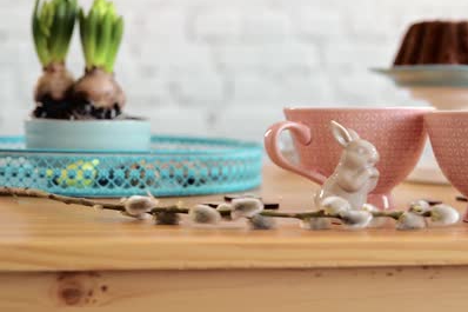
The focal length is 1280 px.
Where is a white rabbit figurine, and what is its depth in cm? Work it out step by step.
Position in the image: (352, 168)
Edge pixels: (349, 205), (355, 132)
Size in pixels = sqrt((355 - 349)**2 + (205 - 132)**2) = 73 px
Actual size ~ 5.5 cm
Distance = focal length * actual size / size in pixels = 1280 * 5.5 / 73 = 96.4 cm
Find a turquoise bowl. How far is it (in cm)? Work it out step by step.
Position in the image: (88, 134)
Edge pixels: (25, 133), (151, 135)
Size in pixels = sqrt((151 - 25)**2 + (135 - 133)**2) = 126 px
Actual size ~ 11.8 cm
Distance = focal length * actual size / size in pixels = 1280 * 11.8 / 126 = 119.9 cm
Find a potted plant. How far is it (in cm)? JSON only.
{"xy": [86, 94], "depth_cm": 121.9}
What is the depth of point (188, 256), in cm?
88.1
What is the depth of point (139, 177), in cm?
114.2
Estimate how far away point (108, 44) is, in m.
1.256
